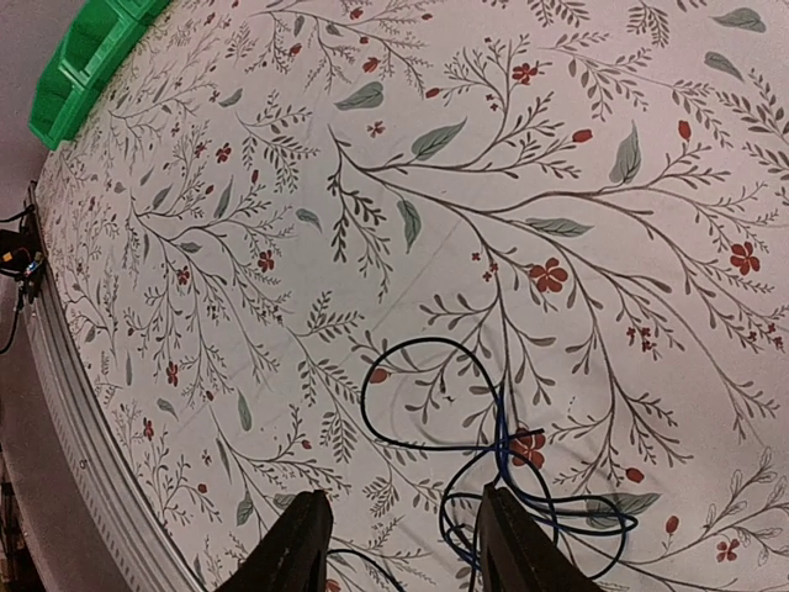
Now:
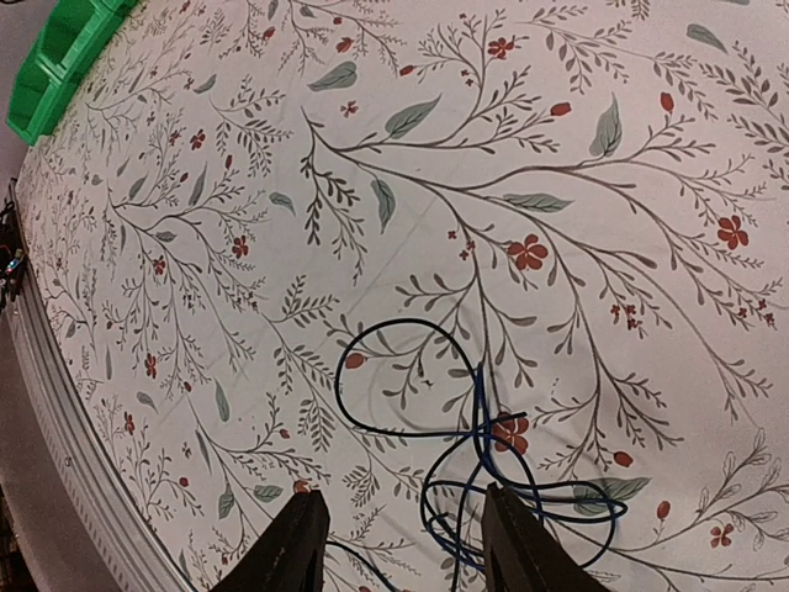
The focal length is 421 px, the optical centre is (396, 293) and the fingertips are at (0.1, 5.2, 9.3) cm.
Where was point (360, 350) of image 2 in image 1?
[384, 366]
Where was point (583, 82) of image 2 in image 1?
[604, 109]
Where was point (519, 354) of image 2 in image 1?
[538, 373]
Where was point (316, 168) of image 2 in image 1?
[343, 186]
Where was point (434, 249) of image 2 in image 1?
[458, 270]
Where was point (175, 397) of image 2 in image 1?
[197, 405]
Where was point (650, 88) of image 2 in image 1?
[668, 116]
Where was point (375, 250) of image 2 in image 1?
[400, 269]
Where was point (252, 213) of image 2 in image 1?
[278, 229]
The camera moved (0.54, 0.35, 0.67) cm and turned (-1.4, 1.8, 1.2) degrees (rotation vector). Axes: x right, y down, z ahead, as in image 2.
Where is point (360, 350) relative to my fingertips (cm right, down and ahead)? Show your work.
In image 1: (384, 366)
Lens distortion: small
Without the rotation = (384, 366) rotated by (1.4, -1.8, -1.2) degrees = (372, 356)
Parallax in x = 372 - 360 = 12 px
Pixels from centre = 372 - 396 = -24 px
Depth = (focal length · move right - pixels from centre · move ahead) / parallax = (421 · 0.54 - (-24) · 0.67) / 12 = (227.34 - (-16.08)) / 12 = 243.42 / 12 = 20.3 cm
Right of the camera = (x - centre x) · depth / focal length = (360 - 396) · 20.3 / 421 = -1.7 cm
Down from the camera = (y - centre y) · depth / focal length = (350 - 293) · 20.3 / 421 = 2.7 cm
Offset = (right, down, depth) - fingertips = (-1.7, 2.7, 20.3) - (0.1, 5.2, 9.3) = (-1.8, -2.5, 11.0) cm
Between the fingers? no
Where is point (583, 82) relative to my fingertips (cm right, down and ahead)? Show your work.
In image 1: (604, 109)
Lens distortion: too large to triangulate
Depth by eye ≈ 16.3 cm
Right of the camera ≈ 8.6 cm
Down from the camera ≈ -9.7 cm
Offset = (right, down, depth) - fingertips = (8.6, -9.7, 16.3) - (0.1, 5.2, 9.3) = (8.5, -14.9, 7.0) cm
Between the fingers? no
